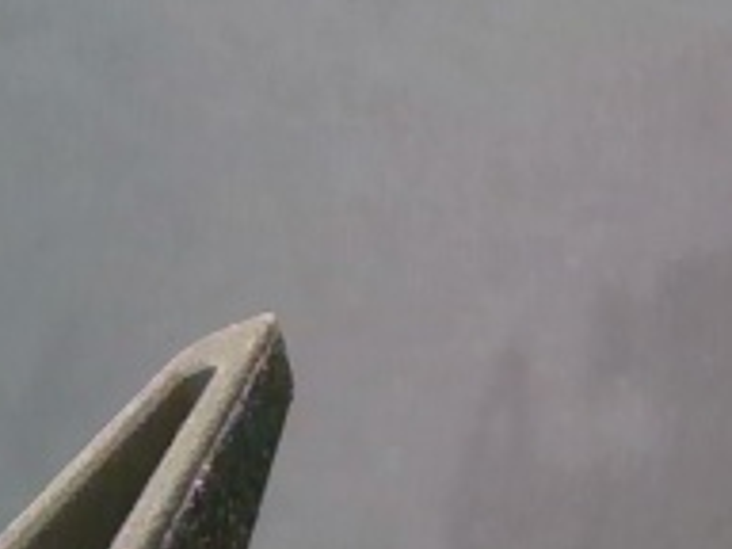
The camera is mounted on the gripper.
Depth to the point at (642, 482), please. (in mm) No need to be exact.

277

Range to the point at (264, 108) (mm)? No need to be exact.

347

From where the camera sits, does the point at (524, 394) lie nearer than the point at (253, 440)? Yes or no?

no

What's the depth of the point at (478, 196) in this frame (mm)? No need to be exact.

320

